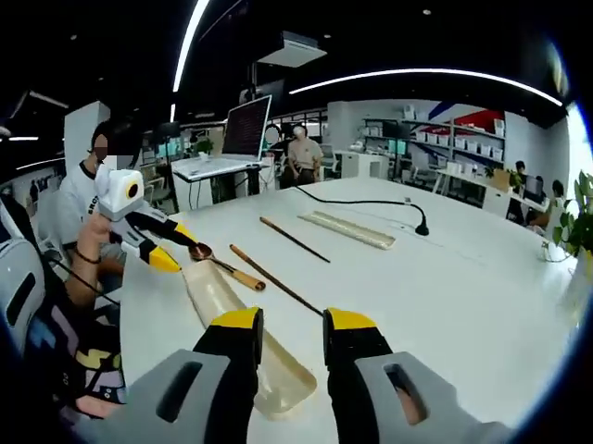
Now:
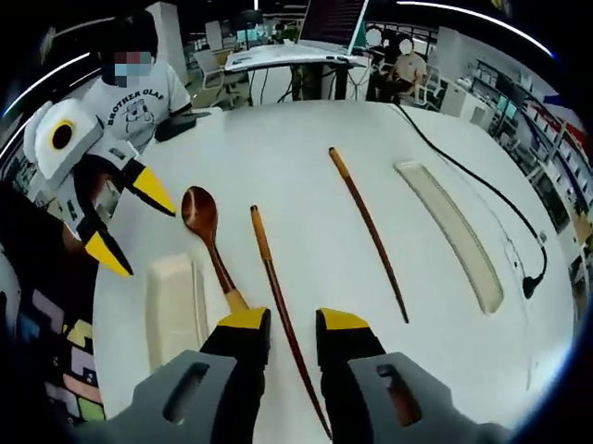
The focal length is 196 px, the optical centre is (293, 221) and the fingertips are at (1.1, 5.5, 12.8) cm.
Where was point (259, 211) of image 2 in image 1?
[235, 245]
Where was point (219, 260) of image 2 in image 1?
[223, 263]
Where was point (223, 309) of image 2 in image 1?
[236, 283]
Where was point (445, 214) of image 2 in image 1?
[335, 225]
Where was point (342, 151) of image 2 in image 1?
[267, 217]
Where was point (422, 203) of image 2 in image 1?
[321, 225]
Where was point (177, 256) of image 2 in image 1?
[197, 267]
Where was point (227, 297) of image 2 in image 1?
[236, 273]
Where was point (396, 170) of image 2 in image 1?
[299, 217]
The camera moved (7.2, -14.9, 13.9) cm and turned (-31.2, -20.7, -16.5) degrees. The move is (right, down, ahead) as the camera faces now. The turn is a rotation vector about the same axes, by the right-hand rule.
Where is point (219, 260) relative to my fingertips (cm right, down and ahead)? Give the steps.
In image 1: (223, 263)
Lens distortion: small
With the camera's turn undone = (223, 263) rotated by (31.2, 20.7, 16.5) degrees = (303, 143)
Disparity in y = 143 - 260 = -117 px
Pixels from centre = 143 - 221 = -78 px
Depth = (focal length * move down - pixels from centre * move ahead) / disparity = (196 * (-14.9) - (-78) * 13.9) / (-117) = (-2920.4 - (-1084.2)) / (-117) = -1836.2 / (-117) = 15.7 cm
Right of the camera: about -6.4 cm
Down from the camera: about 3.3 cm
From the fingertips = (right, down, depth) - fingertips = (-6.4, 3.3, 15.7) - (1.1, 5.5, 12.8) = (-7.5, -2.2, 2.9) cm
Between the fingers? no
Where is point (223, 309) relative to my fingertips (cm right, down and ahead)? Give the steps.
In image 1: (236, 283)
Lens distortion: significant, but it mostly cancels in the depth
With the camera's turn undone = (236, 283) rotated by (31.2, 20.7, 16.5) degrees = (310, 166)
Disparity in y = 166 - 309 = -143 px
Pixels from centre = 166 - 221 = -55 px
Depth = (focal length * move down - pixels from centre * move ahead) / disparity = (196 * (-14.9) - (-55) * 13.9) / (-143) = (-2920.4 - (-764.5)) / (-143) = -2155.9 / (-143) = 15.1 cm
Right of the camera: about -6.1 cm
Down from the camera: about 7.7 cm
From the fingertips = (right, down, depth) - fingertips = (-6.1, 7.7, 15.1) - (1.1, 5.5, 12.8) = (-7.2, 2.2, 2.3) cm
Between the fingers? no
